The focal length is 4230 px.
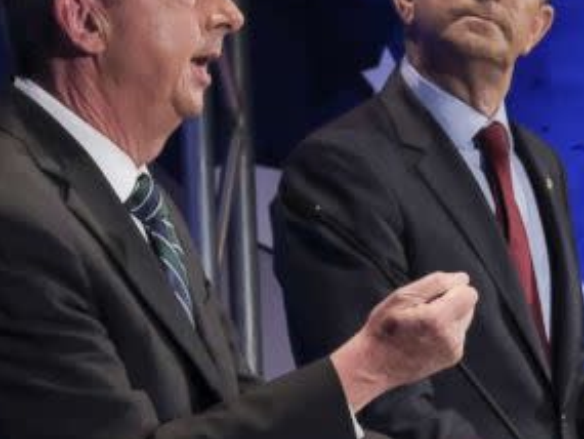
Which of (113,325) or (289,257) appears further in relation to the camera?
(289,257)

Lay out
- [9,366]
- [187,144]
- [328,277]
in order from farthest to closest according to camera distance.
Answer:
[187,144]
[328,277]
[9,366]

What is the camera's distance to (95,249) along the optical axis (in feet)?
18.9

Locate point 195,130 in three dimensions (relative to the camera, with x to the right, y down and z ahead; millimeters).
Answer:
(-277, -257, 12178)

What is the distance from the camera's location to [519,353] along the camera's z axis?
764 cm

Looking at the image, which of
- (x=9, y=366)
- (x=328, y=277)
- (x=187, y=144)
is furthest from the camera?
(x=187, y=144)

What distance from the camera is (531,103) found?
13.4 meters

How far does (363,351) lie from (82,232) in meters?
0.44

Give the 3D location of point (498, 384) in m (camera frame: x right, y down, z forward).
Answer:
(0.37, 0.30, 7.58)

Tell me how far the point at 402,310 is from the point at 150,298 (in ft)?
1.48

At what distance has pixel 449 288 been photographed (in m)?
5.59

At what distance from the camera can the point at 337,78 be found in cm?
1373

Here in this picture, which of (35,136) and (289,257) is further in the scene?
(289,257)

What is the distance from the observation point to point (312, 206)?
24.7 ft

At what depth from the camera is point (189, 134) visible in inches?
480

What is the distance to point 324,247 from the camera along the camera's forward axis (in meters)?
7.50

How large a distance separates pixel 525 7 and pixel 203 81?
7.35ft

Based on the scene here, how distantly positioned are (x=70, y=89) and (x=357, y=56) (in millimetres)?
7486

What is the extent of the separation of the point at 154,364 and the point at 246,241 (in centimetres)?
678

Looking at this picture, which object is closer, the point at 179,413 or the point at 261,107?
the point at 179,413

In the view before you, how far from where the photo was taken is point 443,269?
25.1 feet

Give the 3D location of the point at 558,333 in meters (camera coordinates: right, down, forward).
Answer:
(0.50, 0.21, 7.91)

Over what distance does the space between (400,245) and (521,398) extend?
355mm
